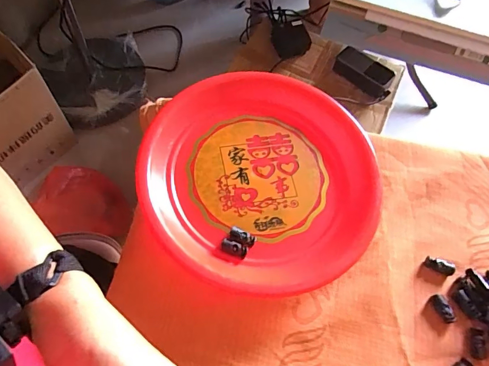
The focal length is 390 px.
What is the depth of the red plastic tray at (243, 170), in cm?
44.3
